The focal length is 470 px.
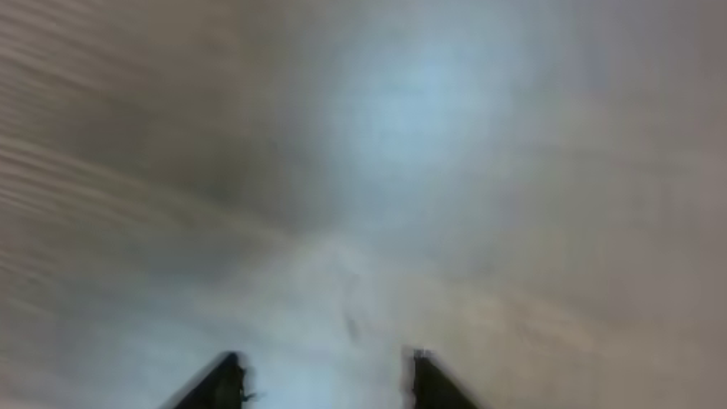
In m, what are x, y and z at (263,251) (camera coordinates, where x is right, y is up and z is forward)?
(-0.059, -0.028, 0.273)

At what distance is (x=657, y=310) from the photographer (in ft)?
1.046

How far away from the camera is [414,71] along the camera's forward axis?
26.2 cm

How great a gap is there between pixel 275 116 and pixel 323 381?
169mm

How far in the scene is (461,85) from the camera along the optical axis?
0.876 feet

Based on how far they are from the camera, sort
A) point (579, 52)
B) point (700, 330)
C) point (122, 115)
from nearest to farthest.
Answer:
point (122, 115), point (579, 52), point (700, 330)

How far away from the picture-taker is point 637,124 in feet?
0.940

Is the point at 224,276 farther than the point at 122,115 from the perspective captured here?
Yes

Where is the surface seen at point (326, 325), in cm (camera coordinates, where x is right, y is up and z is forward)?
(-2.3, -7.5, 28.9)

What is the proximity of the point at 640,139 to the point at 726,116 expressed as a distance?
0.054 m

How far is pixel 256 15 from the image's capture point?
0.799 ft

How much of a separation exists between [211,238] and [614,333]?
0.268 metres

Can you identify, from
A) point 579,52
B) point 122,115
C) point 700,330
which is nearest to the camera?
point 122,115

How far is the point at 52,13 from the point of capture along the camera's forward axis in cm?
22.9

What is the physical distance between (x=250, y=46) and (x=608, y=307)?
0.275 metres

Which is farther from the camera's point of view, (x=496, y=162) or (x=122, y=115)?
(x=496, y=162)

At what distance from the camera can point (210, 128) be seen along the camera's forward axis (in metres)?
0.253

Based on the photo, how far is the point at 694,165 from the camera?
298 millimetres

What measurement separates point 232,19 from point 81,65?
83mm

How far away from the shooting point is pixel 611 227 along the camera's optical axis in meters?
0.300

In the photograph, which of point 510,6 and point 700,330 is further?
point 700,330

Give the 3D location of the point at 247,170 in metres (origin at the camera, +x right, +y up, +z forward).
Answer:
(-0.066, 0.019, 0.261)

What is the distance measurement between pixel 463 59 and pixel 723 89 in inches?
6.29
